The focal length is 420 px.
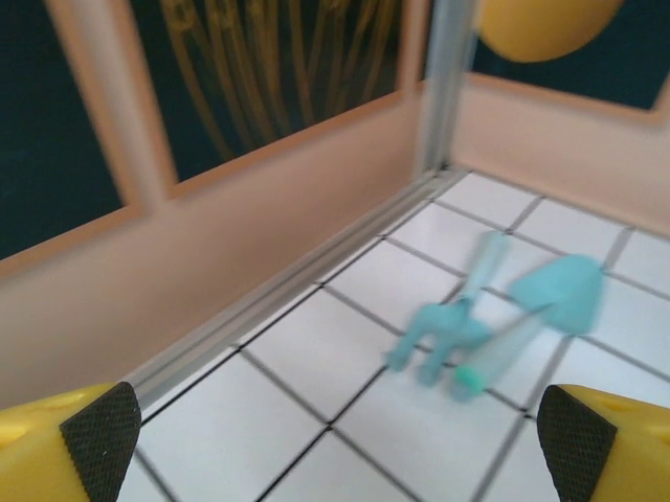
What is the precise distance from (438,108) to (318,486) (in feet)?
1.609

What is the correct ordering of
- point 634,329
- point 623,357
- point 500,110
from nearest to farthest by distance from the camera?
1. point 623,357
2. point 634,329
3. point 500,110

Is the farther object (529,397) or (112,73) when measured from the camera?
(529,397)

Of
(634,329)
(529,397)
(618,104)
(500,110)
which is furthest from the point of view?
(500,110)

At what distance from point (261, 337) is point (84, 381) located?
0.147m

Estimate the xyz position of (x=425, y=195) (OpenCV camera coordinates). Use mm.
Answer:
(120, -76, 538)

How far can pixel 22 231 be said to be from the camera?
0.850 ft

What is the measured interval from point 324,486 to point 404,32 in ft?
1.505

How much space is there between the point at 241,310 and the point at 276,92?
198mm

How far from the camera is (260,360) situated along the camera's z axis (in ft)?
1.088

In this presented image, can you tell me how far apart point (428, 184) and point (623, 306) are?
27.5cm

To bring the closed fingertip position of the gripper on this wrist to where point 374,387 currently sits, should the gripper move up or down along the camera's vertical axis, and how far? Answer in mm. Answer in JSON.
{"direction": "down", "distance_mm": 67}

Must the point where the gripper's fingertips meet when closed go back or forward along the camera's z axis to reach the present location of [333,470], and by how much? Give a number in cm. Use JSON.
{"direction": "forward", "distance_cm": 17.2}

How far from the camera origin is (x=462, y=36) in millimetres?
515

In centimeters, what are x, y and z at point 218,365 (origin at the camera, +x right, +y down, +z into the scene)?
(-9.1, 8.9, 32.8)

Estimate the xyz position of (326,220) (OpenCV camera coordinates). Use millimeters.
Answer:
(-8, -39, 491)

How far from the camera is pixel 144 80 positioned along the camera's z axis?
0.914ft

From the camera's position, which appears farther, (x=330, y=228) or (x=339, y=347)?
(x=330, y=228)

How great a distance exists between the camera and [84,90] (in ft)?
0.834

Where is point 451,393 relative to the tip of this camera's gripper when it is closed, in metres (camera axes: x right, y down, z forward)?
(0.087, 0.070, 0.213)

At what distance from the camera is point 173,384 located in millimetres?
315

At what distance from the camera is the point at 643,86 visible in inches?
16.96

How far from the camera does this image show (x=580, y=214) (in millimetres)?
485

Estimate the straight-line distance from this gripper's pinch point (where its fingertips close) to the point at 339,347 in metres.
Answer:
0.251

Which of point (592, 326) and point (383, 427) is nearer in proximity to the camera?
point (383, 427)

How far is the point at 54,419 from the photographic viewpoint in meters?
0.073

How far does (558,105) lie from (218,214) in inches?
16.48
